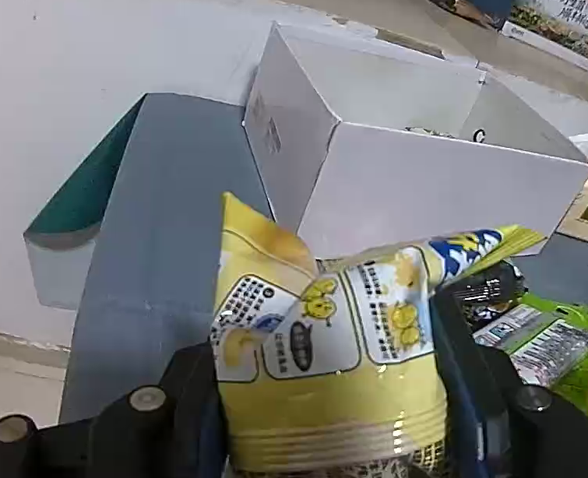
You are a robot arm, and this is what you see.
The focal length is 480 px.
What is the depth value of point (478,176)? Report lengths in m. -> 0.357
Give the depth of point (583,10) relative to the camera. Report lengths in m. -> 0.783
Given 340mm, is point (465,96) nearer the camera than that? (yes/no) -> No
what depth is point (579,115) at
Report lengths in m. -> 0.603
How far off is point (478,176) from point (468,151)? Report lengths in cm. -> 3.1
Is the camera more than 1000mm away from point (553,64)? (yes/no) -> No
